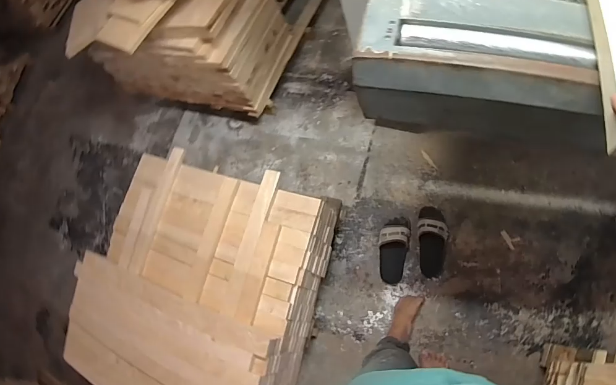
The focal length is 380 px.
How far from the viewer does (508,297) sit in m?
1.22

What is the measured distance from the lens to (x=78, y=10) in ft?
4.75

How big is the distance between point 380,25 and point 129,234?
124.7cm

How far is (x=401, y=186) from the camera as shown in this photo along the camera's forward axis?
150.8 centimetres

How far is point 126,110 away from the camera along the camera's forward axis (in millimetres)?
2053

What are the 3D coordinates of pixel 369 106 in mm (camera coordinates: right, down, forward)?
(112, -158, 683)

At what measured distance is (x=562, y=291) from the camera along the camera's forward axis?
3.810 ft

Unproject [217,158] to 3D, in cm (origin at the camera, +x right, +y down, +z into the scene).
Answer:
(-43.9, -15.5, 179.6)

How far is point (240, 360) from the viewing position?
100.5cm

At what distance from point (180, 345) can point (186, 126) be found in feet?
3.91

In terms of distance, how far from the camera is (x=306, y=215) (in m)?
1.23

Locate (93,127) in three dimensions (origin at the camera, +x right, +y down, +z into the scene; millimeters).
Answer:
(-1342, -351, 2057)

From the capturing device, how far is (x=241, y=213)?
1287 millimetres

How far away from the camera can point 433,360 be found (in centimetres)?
122.8

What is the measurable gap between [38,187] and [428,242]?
2.55m

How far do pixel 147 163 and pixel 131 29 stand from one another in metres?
0.53
